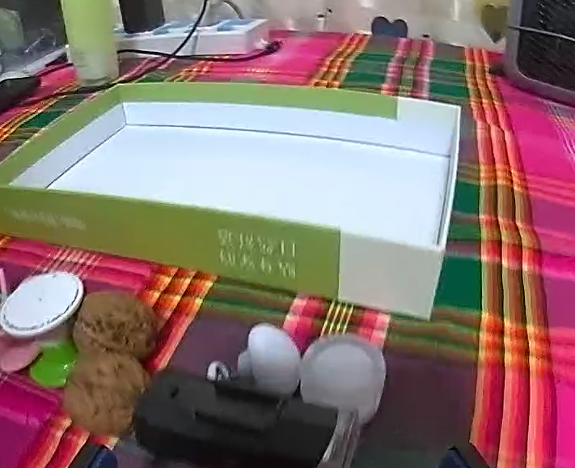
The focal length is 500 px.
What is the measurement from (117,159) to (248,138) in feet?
0.289

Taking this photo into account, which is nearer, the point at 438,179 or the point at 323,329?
the point at 323,329

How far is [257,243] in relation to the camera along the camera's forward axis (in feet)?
0.645

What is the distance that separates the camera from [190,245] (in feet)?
0.688

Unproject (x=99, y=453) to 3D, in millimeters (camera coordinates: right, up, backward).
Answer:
(-41, -46, -95)

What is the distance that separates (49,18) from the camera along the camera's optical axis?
0.645 meters

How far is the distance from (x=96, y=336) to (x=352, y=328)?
0.094 m

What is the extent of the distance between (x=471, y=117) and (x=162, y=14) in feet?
1.330

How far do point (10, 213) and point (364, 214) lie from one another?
0.615 feet

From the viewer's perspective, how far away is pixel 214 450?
0.428 ft

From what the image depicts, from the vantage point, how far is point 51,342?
164mm

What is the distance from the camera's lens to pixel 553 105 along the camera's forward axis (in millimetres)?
396

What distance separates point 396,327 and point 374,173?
119 mm

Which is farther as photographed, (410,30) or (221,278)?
(410,30)

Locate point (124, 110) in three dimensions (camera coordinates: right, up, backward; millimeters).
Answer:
(-121, 96, -356)

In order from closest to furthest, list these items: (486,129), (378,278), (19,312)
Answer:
(19,312)
(378,278)
(486,129)

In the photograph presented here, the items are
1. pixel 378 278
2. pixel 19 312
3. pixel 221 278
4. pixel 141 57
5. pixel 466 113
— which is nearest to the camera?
pixel 19 312

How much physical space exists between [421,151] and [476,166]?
35 mm

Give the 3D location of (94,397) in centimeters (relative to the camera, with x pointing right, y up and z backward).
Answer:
(-6.1, -5.0, -14.2)

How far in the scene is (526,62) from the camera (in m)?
0.399

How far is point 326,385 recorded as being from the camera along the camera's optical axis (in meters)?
0.149

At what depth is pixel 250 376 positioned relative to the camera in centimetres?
15.6

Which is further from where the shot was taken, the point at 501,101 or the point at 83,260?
the point at 501,101
